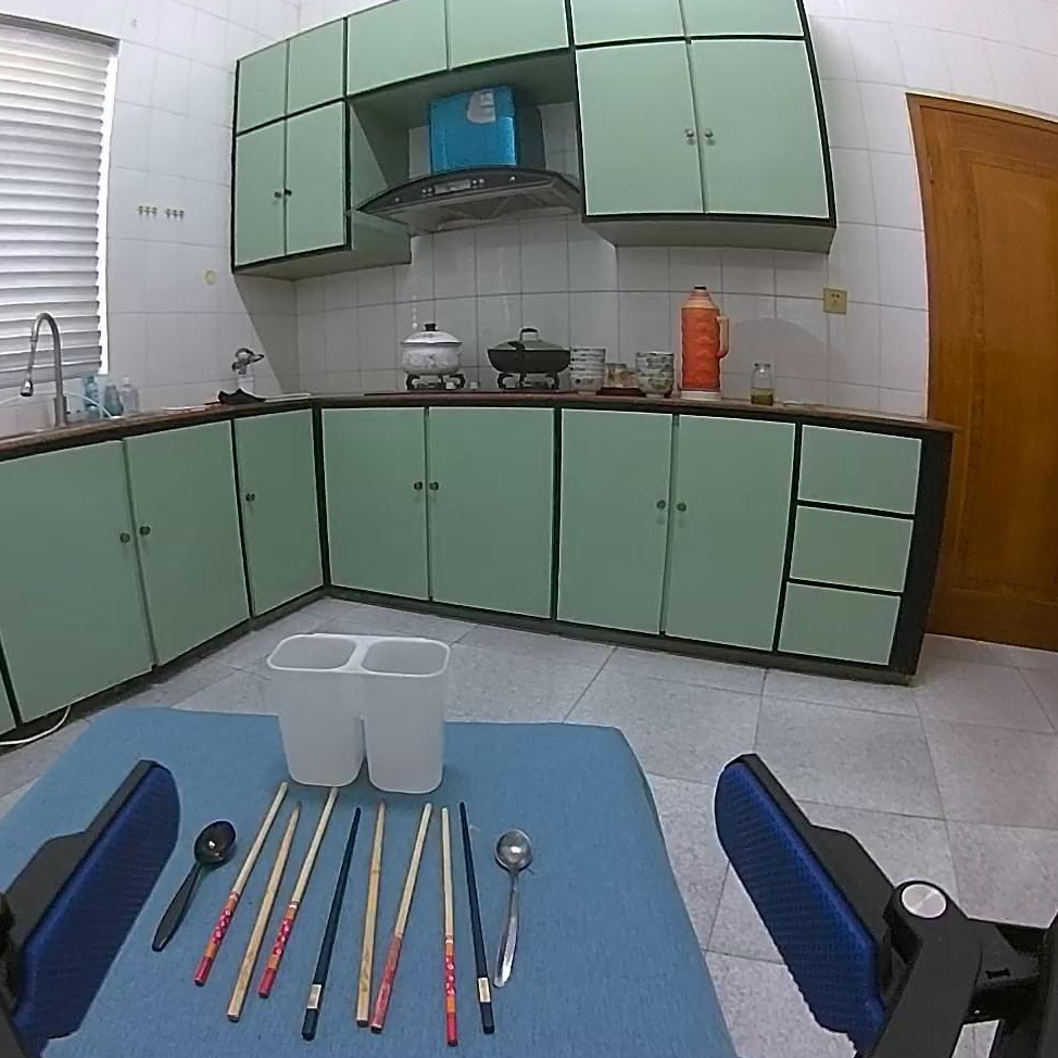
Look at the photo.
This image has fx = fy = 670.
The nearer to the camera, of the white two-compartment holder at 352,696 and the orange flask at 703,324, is the white two-compartment holder.
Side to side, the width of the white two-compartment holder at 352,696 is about 14.2 centimeters.
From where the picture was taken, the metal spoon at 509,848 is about 47.6 centimeters away.
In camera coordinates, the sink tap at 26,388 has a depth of 158.4 centimeters.
